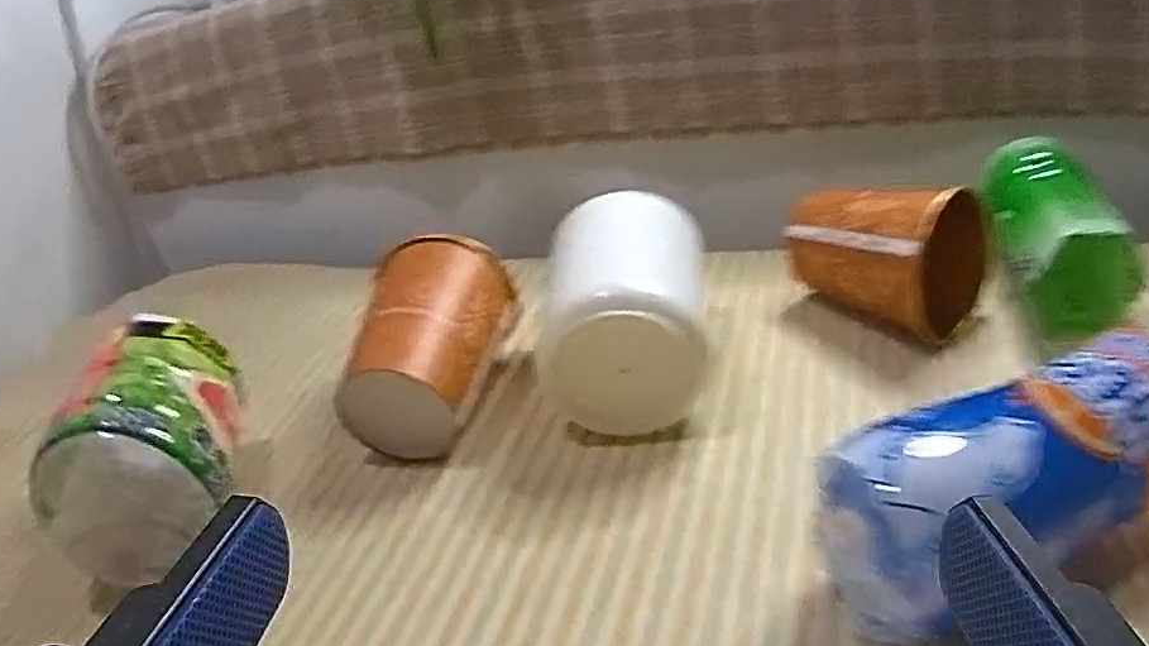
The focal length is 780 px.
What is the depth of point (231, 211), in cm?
57.7
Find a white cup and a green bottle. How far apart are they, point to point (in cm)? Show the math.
White cup: at (625, 316), depth ~ 28.6 cm
Green bottle: at (1067, 248), depth ~ 30.0 cm
Offset across the image ~ 19.7 cm
Depth offset = 30.0 - 28.6 = 1.4 cm
Distance = sqrt(offset across the image**2 + depth offset**2) = sqrt(19.7**2 + 1.4**2) = 19.7 cm
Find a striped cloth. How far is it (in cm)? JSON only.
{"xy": [884, 8], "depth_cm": 40.9}
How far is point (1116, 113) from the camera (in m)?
0.401
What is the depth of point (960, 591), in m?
0.099
